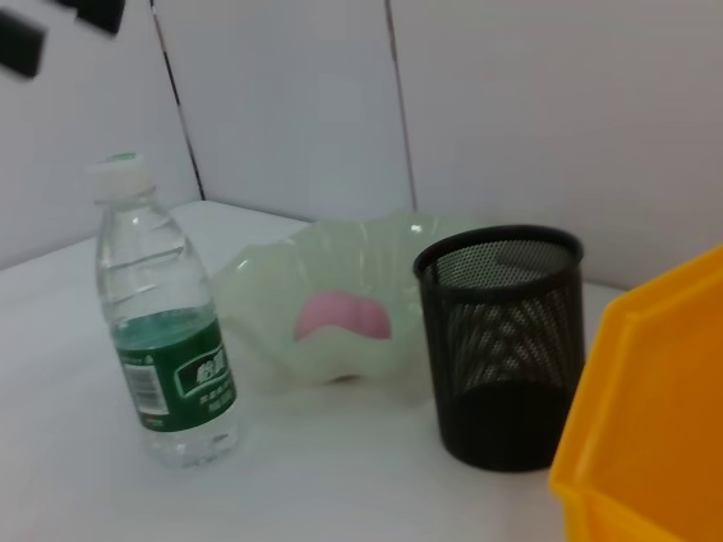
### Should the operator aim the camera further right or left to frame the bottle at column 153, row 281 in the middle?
left

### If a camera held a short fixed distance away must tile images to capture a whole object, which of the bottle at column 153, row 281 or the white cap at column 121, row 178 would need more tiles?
the bottle

